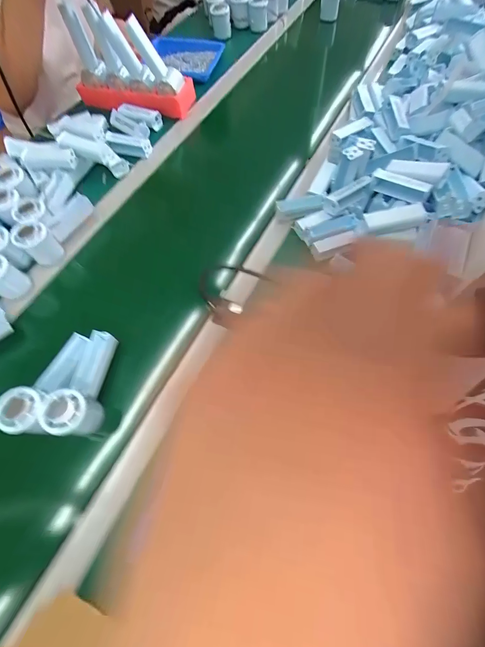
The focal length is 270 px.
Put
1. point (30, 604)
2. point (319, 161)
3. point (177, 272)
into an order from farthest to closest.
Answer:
point (177, 272) → point (319, 161) → point (30, 604)

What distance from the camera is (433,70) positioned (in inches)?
24.80

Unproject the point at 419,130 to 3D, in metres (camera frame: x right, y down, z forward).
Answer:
(0.367, -0.387, 0.562)

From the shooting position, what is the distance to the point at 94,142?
662 mm

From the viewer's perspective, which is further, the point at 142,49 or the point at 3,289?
the point at 142,49

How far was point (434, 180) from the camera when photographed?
46.2cm

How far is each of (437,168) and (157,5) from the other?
166.4 cm

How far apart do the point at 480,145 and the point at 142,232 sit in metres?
0.773

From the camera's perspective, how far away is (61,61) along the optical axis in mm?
801

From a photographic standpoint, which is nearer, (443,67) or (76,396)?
(76,396)

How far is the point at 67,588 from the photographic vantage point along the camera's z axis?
0.302 metres

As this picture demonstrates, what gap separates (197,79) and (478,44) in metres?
0.692

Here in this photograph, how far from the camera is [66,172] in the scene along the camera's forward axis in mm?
635

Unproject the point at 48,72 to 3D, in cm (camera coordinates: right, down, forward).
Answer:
(-48.6, -63.5, 80.7)

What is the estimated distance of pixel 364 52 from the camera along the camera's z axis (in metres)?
1.535

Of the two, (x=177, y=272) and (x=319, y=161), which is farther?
(x=177, y=272)

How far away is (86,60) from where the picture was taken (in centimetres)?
78.0

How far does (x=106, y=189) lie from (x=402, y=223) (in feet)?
2.078

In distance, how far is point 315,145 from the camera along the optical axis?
6.905 feet

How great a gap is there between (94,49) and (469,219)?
928 mm

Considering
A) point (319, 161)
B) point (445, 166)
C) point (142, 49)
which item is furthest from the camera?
point (142, 49)

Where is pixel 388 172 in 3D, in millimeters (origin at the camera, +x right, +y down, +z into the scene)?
(274, -272, 506)

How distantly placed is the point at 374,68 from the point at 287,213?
95.9 cm
